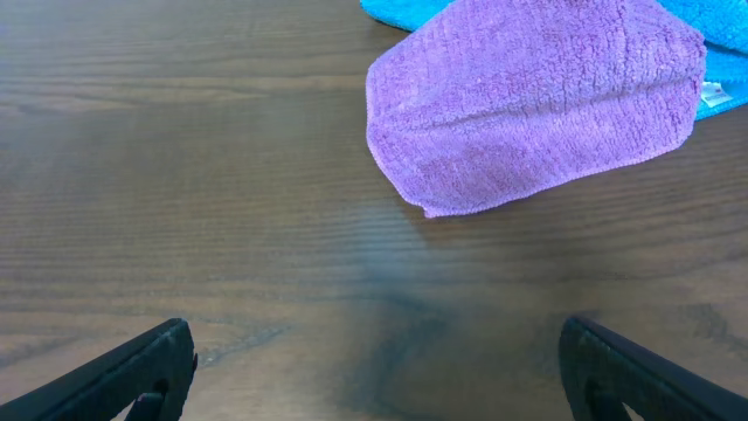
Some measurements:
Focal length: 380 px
Q: how far do I still have to push forward to be even with the purple cloth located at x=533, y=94
A: 16 cm.
Q: Gripper-to-purple cloth alignment offset, please.
A: Right: 9 cm; up: 4 cm.
